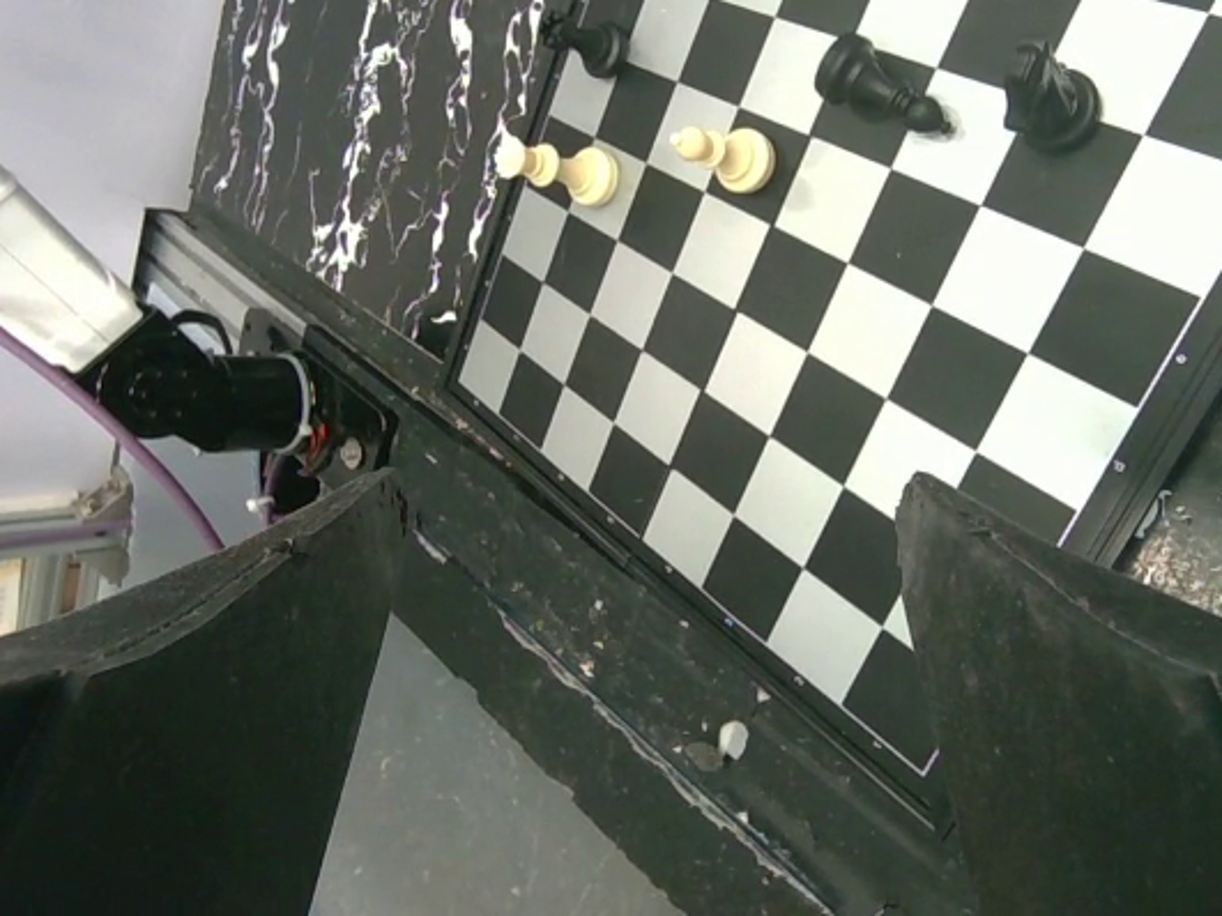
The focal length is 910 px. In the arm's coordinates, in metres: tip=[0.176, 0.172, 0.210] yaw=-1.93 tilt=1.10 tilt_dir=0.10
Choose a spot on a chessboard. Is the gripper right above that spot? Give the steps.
Chessboard: pixel (983, 311)
Spot straight below the gripper: (1022, 461)
Offset right in the picture: about -0.010 m
Offset up in the picture: about 0.047 m
Picture right, in the arm's axes = (cos(yaw), sin(yaw)) = (cos(-1.93), sin(-1.93)) = (-0.352, -0.936)
Picture up, in the arm's axes = (-sin(yaw), cos(yaw)) = (0.936, -0.352)
Move = offset right * picture right + offset up * picture up = -0.010 * (-0.352, -0.936) + 0.047 * (0.936, -0.352) = (0.048, -0.007) m
New position = tip + move = (0.176, 0.172) + (0.048, -0.007) = (0.224, 0.165) m
Length of the move = sqrt(0.048^2 + (-0.007)^2) = 0.049 m
Lined up (within 0.02 m)? 0.049 >= 0.02, so no
